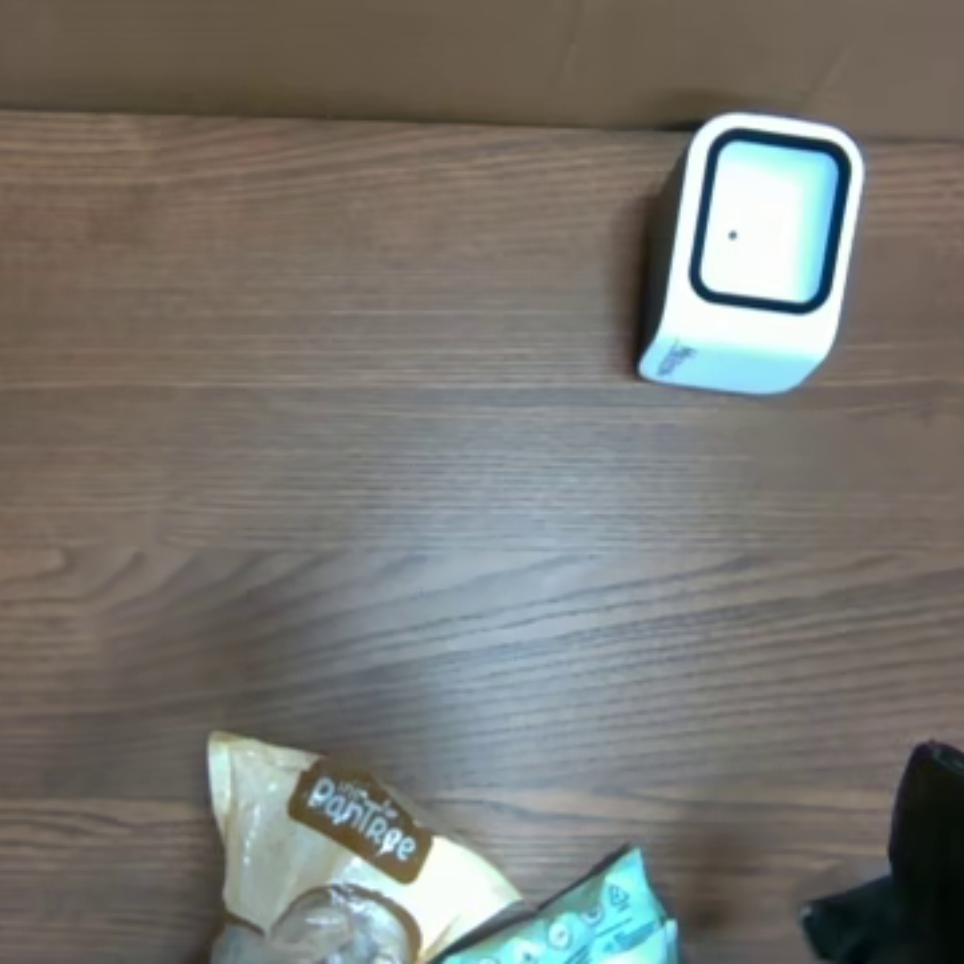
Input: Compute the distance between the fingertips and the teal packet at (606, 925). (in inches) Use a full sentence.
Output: The teal packet at (606, 925) sits 14 in from the gripper's fingertips.
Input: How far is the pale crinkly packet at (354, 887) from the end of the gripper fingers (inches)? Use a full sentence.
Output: The pale crinkly packet at (354, 887) sits 13 in from the gripper's fingertips.
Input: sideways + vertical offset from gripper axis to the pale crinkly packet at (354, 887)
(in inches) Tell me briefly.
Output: You'd move 1 in left and 10 in down.
